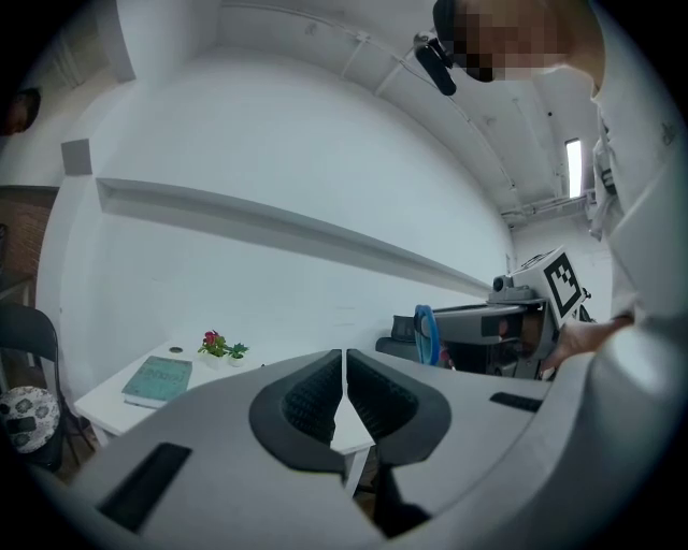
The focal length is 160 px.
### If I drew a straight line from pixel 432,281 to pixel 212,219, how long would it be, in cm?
I get 161.2 cm.

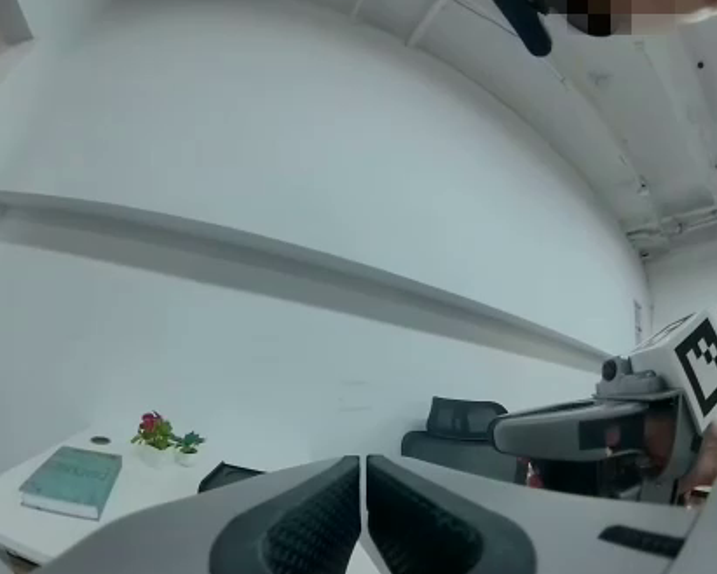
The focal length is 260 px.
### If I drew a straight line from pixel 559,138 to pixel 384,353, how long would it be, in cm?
I get 235.7 cm.

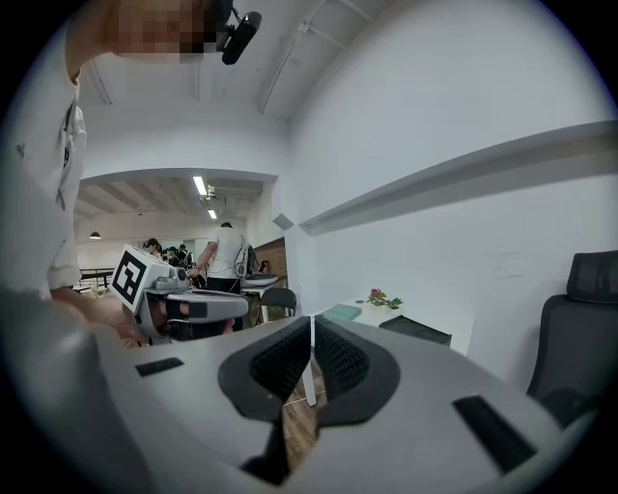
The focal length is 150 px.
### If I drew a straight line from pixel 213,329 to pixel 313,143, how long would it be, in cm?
I get 164.9 cm.

